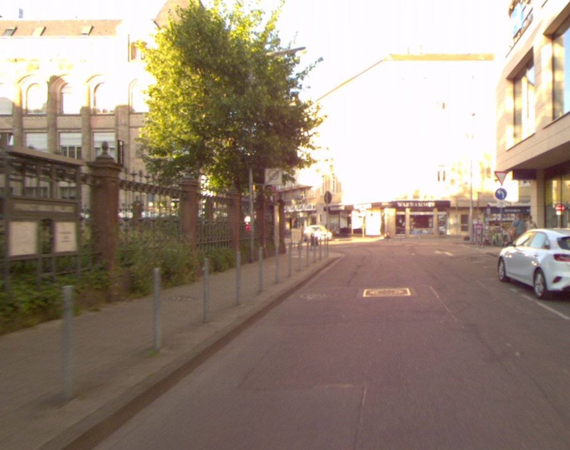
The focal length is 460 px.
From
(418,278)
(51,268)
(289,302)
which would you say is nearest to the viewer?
(51,268)

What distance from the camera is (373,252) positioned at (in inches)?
973

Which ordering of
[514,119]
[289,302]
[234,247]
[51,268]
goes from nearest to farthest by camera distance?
1. [51,268]
2. [289,302]
3. [234,247]
4. [514,119]

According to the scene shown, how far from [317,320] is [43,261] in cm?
416

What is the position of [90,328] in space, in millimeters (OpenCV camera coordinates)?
(-2649, 1506, 7375)

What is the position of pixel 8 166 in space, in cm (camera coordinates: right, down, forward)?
(-329, -73, 658)

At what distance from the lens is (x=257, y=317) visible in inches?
323

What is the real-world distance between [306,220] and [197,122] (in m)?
49.2

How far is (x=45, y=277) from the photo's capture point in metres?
7.22

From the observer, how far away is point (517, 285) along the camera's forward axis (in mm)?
9653

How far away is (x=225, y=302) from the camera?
9.56m

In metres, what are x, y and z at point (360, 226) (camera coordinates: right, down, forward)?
(8.85, 0.19, 49.77)

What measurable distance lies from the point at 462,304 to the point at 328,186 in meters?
48.5

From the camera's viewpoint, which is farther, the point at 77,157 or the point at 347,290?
the point at 77,157

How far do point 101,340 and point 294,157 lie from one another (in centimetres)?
1315

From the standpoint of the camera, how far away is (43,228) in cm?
718

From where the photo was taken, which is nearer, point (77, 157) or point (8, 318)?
point (8, 318)

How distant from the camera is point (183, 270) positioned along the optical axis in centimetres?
1103

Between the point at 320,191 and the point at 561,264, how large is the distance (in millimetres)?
51904

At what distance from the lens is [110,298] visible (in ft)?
28.2

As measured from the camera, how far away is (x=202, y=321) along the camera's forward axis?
7.90 meters

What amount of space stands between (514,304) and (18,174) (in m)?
8.50

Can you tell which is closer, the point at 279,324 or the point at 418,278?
the point at 279,324
